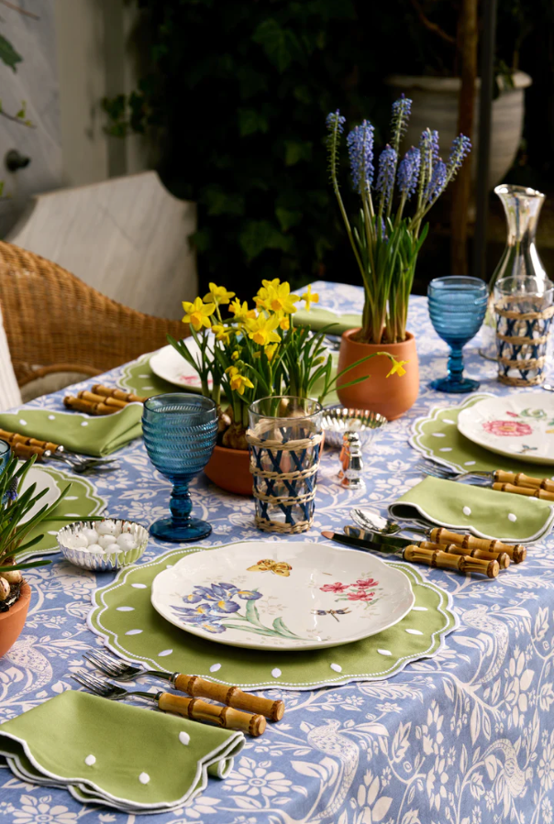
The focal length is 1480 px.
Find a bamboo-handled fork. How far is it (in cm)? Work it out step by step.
Location: (189, 685)
Edges: (84, 657), (282, 710)
Apparent size = sqrt((282 - 84)**2 + (710 - 657)**2) = 205 px
Real size ~ 18.7 cm
Distance = focal length * real size / apparent size = 1480 * 18.7 / 205 = 135.0 cm
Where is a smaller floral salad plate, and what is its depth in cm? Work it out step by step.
Location: (282, 596)
Edges: (151, 594), (414, 598)
Apparent size = sqrt((414 - 151)**2 + (598 - 594)**2) = 263 px
Real size ~ 26.9 cm
Distance = focal length * real size / apparent size = 1480 * 26.9 / 263 = 151.4 cm
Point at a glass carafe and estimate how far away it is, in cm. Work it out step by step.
Location: (514, 251)
Edges: (490, 359), (528, 189)
Apparent size = sqrt((528 - 490)**2 + (359 - 189)**2) = 174 px
Real size ~ 26.0 cm
Distance = focal length * real size / apparent size = 1480 * 26.0 / 174 = 221.1 cm
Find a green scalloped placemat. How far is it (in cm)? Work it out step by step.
Location: (263, 665)
Edges: (90, 627), (439, 646)
Apparent size = sqrt((439 - 90)**2 + (646 - 627)**2) = 350 px
Real size ~ 33.9 cm
Distance = focal length * real size / apparent size = 1480 * 33.9 / 350 = 143.3 cm
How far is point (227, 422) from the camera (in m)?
1.773
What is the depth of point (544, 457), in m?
1.840
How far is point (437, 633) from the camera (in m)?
1.451
